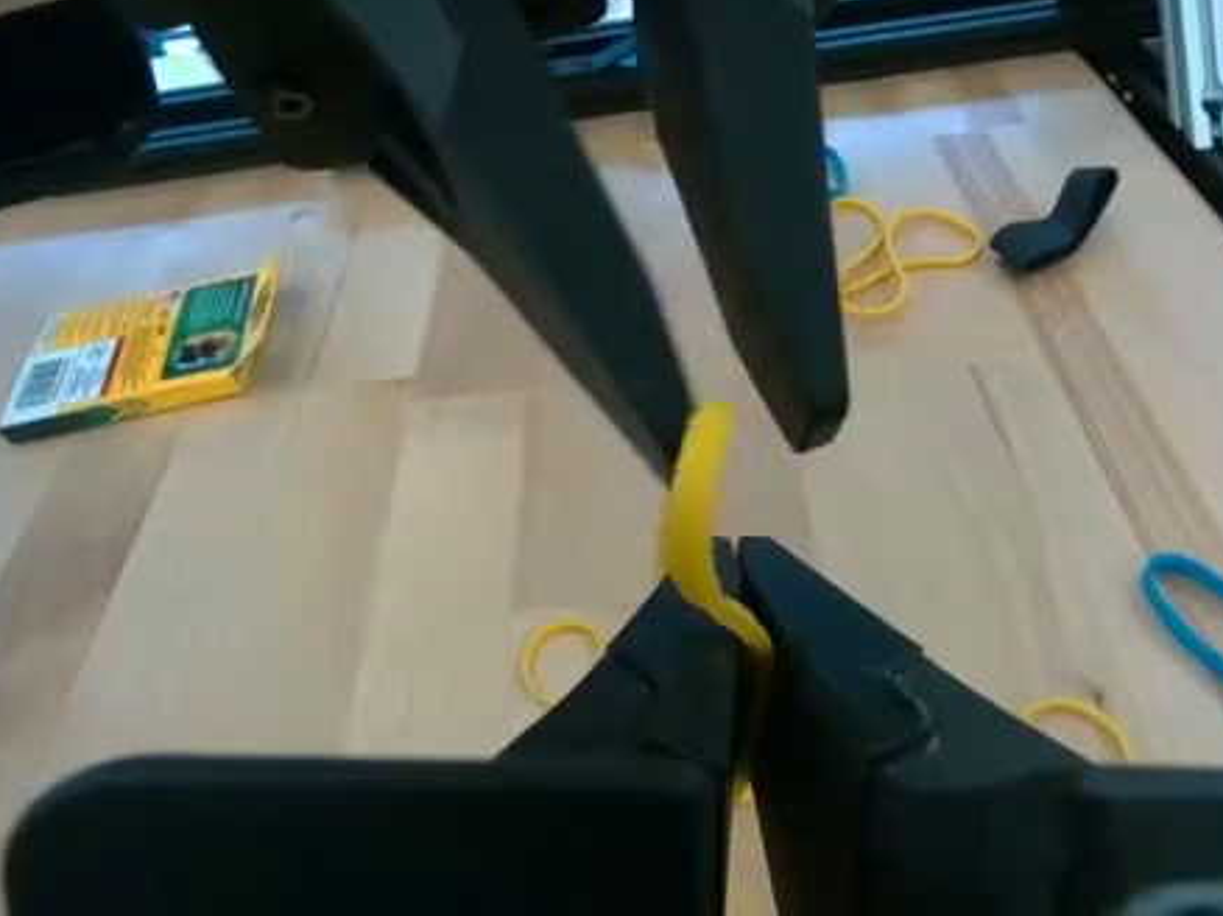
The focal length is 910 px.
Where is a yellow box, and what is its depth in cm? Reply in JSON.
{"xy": [143, 356], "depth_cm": 37.8}
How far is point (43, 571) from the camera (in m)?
0.315
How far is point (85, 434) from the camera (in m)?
0.364
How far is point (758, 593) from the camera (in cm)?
8.8
